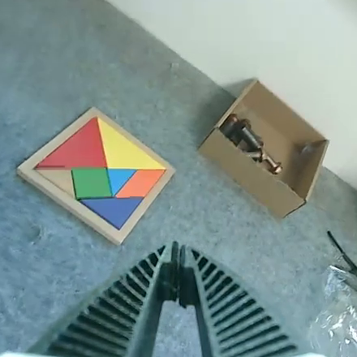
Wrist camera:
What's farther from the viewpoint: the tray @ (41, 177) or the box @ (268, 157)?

The box

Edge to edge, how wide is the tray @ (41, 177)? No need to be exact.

~12 centimetres

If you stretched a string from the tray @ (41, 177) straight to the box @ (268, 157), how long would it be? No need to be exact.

~30 centimetres

